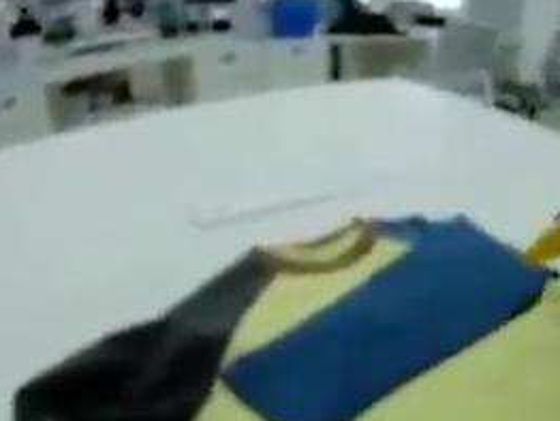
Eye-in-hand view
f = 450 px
Operator: Find the difference in distance from the camera, the surface at (201, 45) versus the surface at (270, 186). Measure in meters. Number only.
Robot: 1.812
Operator: Taking depth into account, what's the distance between the surface at (364, 295) and the surface at (172, 313) in meters? Number only.
Robot: 0.161
Operator: What distance separates the surface at (458, 313) from the camera in meters? Number only.
Robot: 0.336
Operator: Any idea how far the surface at (174, 298) is from the surface at (362, 263) in meters? Number only.
Robot: 0.175
